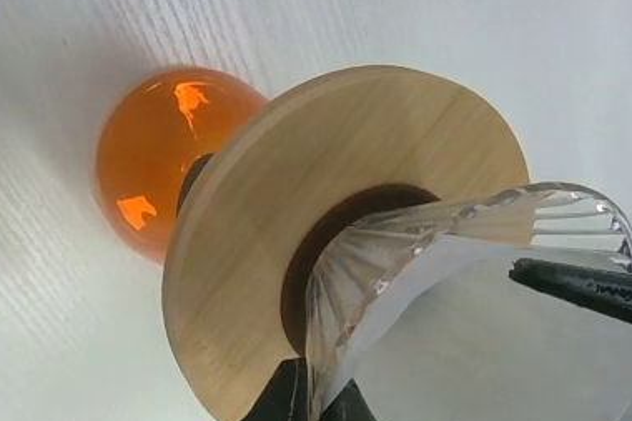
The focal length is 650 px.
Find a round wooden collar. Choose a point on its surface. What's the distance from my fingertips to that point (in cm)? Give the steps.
Where the fingertips would meet: at (313, 369), depth ≈ 14.9 cm
Round wooden collar: at (355, 130), depth ≈ 16.8 cm
Forward = object depth − fingertip depth = 16.8 − 14.9 = 1.9 cm
Right of the fingertips ≈ 1.1 cm
Down from the fingertips ≈ -5.9 cm
Straight-line distance = √(forward² + right² + down²) = √(1.9² + 1.1² + (-5.9)²) = 6.3 cm
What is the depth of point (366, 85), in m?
0.165
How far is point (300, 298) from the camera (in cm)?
17.8
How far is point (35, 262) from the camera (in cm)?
27.8
